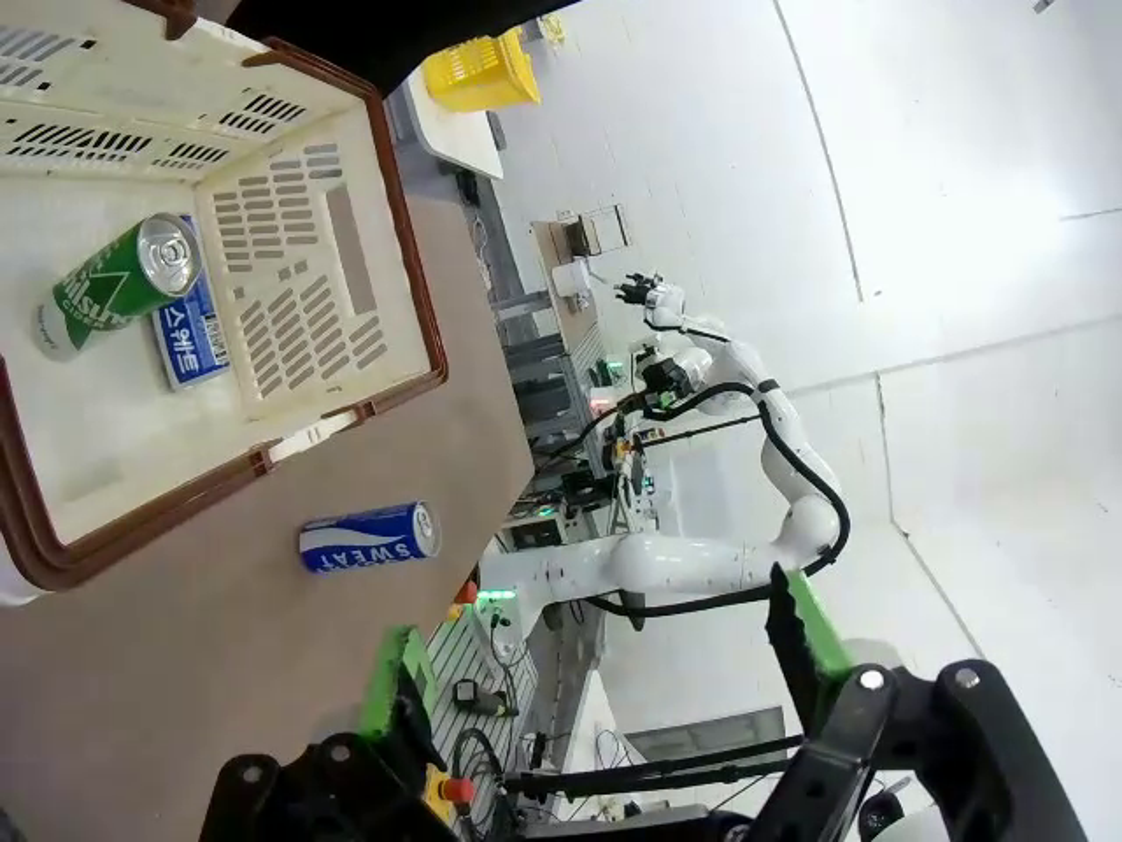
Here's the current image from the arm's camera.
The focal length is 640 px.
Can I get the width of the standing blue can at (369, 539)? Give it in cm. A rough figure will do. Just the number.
5
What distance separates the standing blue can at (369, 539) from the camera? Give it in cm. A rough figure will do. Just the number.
55
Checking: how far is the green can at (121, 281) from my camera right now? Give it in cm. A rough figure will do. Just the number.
28
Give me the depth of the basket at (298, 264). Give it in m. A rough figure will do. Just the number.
0.49
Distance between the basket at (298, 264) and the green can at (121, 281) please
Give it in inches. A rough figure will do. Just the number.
9
